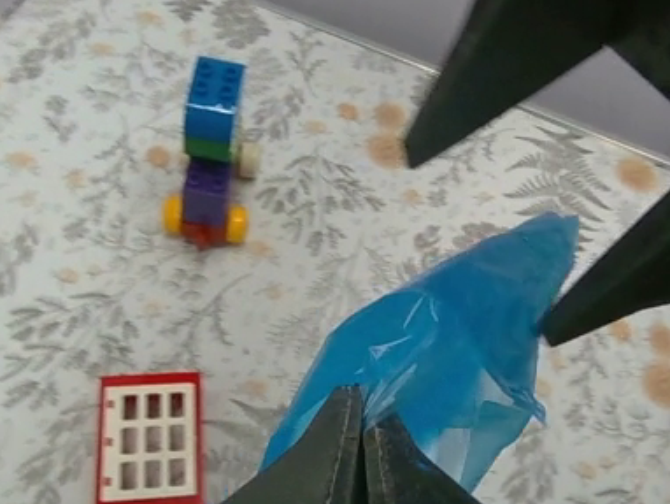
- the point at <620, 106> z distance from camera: 668 millimetres.
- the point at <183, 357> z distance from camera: 490 millimetres.
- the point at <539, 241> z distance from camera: 200 millimetres.
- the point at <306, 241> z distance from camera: 557 millimetres.
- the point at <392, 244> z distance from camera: 567 millimetres.
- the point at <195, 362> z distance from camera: 489 millimetres.
